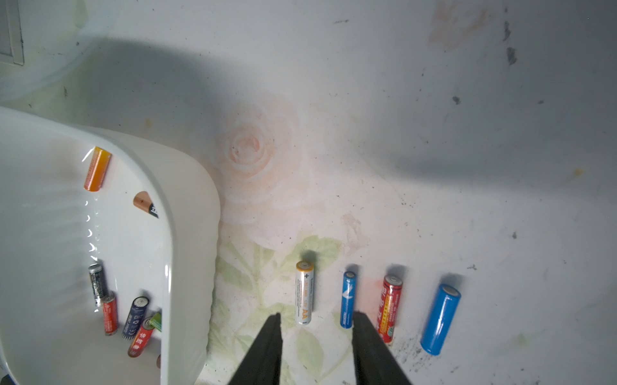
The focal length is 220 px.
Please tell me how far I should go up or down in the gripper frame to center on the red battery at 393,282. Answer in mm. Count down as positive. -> 36
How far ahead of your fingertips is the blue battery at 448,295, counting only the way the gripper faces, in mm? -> 45
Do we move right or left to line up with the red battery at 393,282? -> right
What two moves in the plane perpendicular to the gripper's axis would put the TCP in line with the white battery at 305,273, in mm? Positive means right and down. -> [-5, 37]
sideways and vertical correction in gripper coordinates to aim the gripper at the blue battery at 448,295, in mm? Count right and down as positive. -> [96, 37]
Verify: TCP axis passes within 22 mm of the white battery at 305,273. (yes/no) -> No
